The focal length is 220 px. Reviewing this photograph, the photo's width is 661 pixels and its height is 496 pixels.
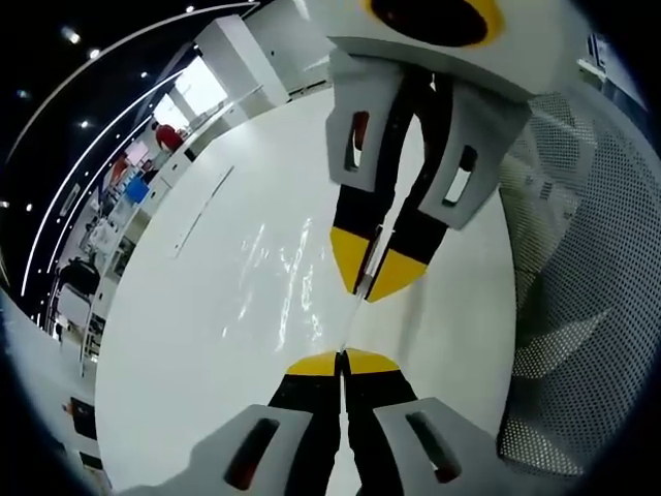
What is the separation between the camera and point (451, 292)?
0.168 m

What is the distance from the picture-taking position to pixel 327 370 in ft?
0.264

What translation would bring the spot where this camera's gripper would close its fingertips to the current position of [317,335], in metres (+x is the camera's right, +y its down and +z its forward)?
(-0.015, 0.031, 0.071)

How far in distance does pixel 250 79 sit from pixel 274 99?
69.1 cm

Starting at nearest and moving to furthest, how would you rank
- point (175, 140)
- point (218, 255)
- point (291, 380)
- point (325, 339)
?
point (291, 380) → point (325, 339) → point (218, 255) → point (175, 140)

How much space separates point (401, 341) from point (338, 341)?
5.6cm

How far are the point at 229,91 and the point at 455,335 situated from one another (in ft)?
16.718

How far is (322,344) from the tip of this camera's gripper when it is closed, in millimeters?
75

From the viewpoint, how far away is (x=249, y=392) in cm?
18.2

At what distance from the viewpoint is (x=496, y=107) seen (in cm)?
4.6

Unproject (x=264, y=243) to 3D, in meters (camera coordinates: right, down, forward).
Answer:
(-0.099, -0.008, 0.295)

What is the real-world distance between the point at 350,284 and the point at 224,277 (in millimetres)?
243

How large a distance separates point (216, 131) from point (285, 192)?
3.202 metres

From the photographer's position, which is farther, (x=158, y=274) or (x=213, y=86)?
(x=213, y=86)

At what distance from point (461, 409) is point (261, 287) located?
0.245 m

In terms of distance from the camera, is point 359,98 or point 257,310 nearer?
point 359,98

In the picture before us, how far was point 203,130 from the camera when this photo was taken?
2194 mm

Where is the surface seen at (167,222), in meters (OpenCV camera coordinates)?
(-0.566, -0.088, 0.573)

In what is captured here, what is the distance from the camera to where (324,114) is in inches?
19.86

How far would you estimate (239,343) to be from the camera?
221 millimetres

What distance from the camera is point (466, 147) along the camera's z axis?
62mm

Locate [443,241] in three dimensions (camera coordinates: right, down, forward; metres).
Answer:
(0.106, -0.008, 0.197)

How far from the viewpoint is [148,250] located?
21.60 inches

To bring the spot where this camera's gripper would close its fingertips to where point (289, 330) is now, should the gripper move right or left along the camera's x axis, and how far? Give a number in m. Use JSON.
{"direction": "left", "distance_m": 0.044}

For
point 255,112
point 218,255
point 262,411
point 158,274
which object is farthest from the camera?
point 255,112

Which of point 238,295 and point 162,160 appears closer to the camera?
point 238,295

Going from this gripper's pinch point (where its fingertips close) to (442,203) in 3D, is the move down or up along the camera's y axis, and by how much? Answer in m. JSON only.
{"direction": "up", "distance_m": 0.069}
